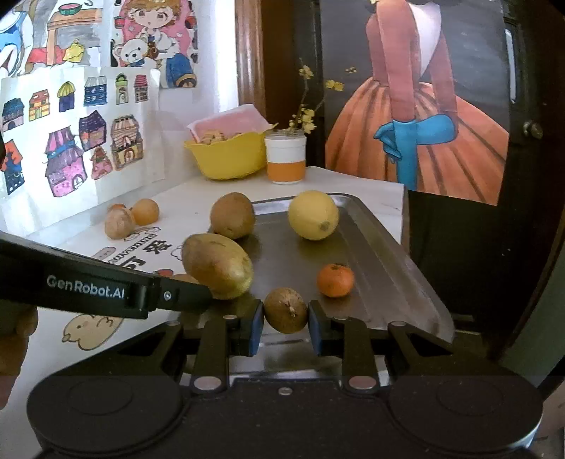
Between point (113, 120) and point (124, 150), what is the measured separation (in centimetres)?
6.5

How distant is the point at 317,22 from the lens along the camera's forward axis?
0.616 m

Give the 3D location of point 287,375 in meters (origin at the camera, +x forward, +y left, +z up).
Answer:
(0.139, -0.002, -0.076)

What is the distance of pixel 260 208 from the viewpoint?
0.392 meters

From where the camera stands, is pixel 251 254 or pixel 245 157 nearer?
pixel 251 254

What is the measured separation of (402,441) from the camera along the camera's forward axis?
0.036 meters

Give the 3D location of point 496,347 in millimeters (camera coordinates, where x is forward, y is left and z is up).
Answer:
(687, -784, -385)

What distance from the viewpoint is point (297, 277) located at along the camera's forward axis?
246 mm

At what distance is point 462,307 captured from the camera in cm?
85.3

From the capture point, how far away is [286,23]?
2.022 ft

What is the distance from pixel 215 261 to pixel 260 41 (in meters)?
0.630

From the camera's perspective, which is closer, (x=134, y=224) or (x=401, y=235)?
(x=401, y=235)

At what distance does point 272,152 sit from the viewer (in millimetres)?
503

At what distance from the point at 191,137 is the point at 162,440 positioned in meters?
0.668

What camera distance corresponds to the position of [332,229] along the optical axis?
0.284 metres

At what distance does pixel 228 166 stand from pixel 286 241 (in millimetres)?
297

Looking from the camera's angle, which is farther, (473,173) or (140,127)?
(473,173)

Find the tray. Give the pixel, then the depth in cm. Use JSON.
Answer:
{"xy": [388, 279], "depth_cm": 22.4}

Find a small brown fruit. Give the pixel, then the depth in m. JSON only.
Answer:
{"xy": [285, 310], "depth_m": 0.132}
